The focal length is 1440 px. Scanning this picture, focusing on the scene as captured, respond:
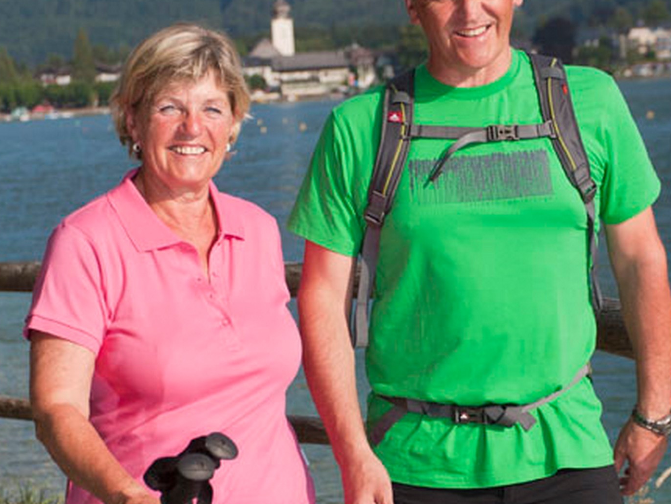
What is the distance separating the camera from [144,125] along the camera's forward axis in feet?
8.61

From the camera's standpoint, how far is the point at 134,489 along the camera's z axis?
2.21 m

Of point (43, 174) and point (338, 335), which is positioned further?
point (43, 174)

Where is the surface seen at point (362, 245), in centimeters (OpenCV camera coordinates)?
(5, -1, 280)

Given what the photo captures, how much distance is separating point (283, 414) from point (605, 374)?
14.5 meters

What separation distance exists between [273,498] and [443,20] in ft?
3.08

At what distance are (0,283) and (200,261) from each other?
294 centimetres

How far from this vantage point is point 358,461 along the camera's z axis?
2.68m

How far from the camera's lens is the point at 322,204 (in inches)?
110

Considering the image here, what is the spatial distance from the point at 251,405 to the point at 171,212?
384mm

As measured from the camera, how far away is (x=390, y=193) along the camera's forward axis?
271 centimetres

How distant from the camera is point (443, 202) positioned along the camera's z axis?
8.80 ft

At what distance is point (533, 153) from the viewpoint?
269 cm

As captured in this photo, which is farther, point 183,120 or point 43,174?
point 43,174

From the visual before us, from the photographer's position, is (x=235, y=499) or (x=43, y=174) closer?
(x=235, y=499)

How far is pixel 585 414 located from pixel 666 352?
0.24 metres

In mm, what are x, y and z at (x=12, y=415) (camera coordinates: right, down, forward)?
(-1264, 642, 5645)

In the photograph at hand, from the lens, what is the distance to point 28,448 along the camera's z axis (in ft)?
37.1

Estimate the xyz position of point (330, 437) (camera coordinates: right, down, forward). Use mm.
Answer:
(-10, 360, 2790)

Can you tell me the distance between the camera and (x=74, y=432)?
7.60 feet

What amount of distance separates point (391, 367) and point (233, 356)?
0.38 m
